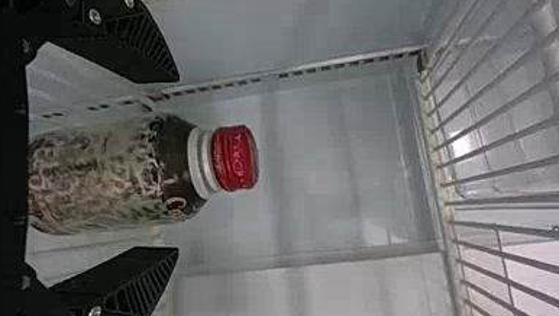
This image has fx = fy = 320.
Find the depth of the bottle at pixel (109, 177). (in cm) Reply in plain English. About 16.2 cm from the camera.
How far does the point at (120, 58) lie from the point of view of this shot (cm)? Reply in plain English. I'd say 14.2 cm.
What's the range from the camera to the point at (145, 134) (cm)? Reply in plain English. About 16.5 cm from the camera.
Report the depth value at the point at (86, 208). (in cm) Reply in plain English. Looks like 16.8 cm.
What's the z-distance of the point at (174, 226) from the camera (cm)? Reply in plain English. Roughly 34.2 cm.
Of the two, the point at (303, 235) and the point at (215, 42), which one is farther back? Reply in plain English. That would be the point at (303, 235).
Estimate the distance between the camera and the point at (383, 232). (in cm) Reply in plain English. I'd say 30.5 cm.
